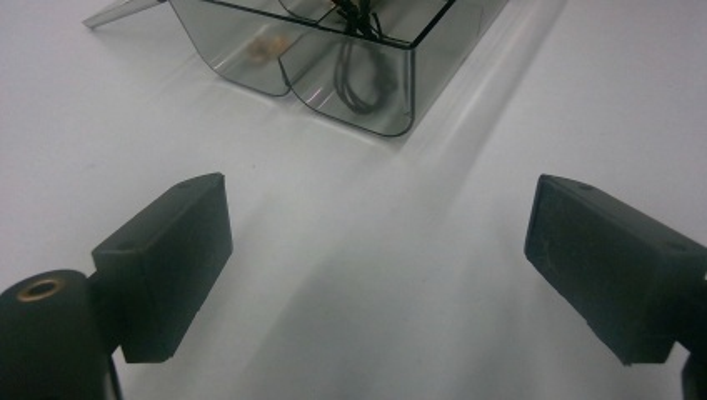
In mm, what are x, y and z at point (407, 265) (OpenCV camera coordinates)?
(17, 21, 117)

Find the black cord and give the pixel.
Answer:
(359, 82)

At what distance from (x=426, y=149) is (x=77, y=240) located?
0.142 metres

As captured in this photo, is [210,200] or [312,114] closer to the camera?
[210,200]

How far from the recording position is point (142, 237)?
0.059m

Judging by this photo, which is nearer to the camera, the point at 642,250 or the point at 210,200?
the point at 642,250

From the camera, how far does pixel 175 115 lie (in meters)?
0.177

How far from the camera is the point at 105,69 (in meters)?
0.212

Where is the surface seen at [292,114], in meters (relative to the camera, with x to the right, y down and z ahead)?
(-0.028, -0.039, 0.166)

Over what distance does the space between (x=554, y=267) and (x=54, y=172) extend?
204 mm

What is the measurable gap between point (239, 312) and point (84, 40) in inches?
9.12

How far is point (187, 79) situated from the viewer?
0.194 meters

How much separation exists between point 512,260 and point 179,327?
9.4 cm

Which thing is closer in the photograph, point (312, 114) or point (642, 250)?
point (642, 250)

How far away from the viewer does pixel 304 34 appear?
12.5cm

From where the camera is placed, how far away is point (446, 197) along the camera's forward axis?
12.9 centimetres

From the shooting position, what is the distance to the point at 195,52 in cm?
20.9

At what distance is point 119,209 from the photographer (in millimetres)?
147
